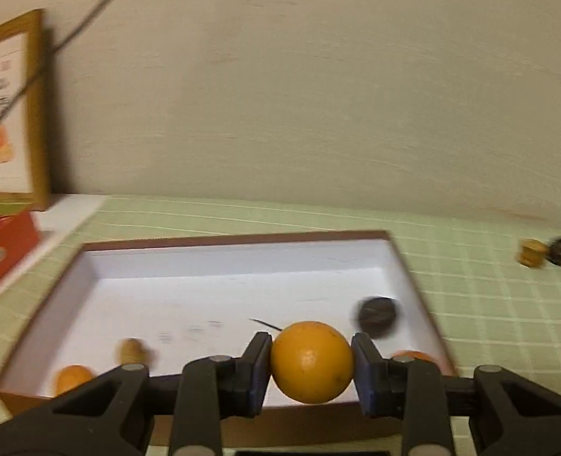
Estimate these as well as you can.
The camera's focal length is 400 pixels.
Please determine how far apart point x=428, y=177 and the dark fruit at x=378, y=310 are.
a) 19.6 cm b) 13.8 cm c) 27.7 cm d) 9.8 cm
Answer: c
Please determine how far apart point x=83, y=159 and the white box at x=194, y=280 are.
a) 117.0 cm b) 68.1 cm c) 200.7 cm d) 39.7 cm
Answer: d
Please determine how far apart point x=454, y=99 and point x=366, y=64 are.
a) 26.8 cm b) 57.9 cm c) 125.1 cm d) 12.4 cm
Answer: d
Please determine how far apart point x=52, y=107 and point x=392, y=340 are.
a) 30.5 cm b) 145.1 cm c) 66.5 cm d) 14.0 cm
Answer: c
